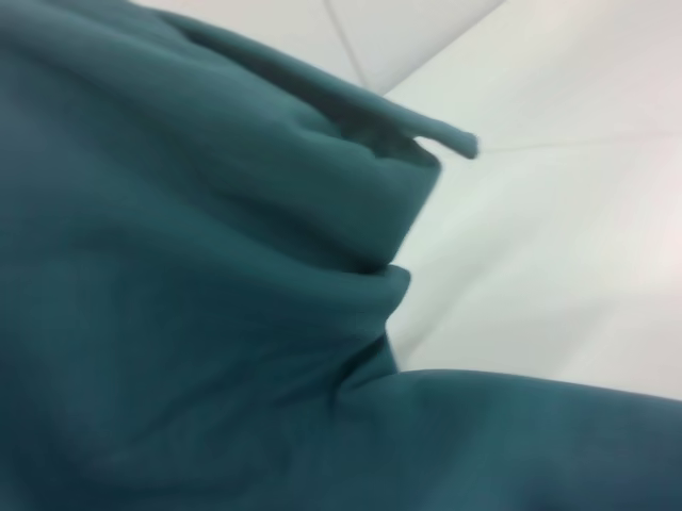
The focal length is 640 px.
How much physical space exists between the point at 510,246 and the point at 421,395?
0.17 metres

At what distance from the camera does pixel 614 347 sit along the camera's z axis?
1.020 ft

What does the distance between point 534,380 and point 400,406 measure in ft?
0.20

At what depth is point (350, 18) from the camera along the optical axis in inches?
38.25

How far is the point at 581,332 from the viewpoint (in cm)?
33.1

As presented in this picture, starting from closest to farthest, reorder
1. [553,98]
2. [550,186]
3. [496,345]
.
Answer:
[496,345] → [550,186] → [553,98]

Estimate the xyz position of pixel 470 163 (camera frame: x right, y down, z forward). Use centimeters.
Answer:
(11.3, -8.8, 59.3)

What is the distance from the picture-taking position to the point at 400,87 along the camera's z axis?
977mm

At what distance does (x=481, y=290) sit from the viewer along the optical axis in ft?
1.34

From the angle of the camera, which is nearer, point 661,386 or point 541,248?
point 661,386

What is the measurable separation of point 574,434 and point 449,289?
0.597 feet

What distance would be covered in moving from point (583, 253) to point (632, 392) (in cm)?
12.4

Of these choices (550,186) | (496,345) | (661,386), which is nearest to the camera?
(661,386)

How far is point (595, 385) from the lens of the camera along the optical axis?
29.6 centimetres

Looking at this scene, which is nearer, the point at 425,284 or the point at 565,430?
the point at 565,430

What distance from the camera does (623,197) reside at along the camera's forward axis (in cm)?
42.0

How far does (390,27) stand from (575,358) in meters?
0.81

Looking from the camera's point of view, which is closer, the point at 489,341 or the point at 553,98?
the point at 489,341

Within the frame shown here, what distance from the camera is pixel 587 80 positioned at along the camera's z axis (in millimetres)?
629

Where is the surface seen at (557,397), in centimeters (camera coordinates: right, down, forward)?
(8.8, 5.8, 27.0)

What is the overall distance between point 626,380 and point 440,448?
3.52 inches

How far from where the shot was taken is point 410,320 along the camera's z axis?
0.42 metres

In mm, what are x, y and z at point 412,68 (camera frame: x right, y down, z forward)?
(106, -308, 1046)
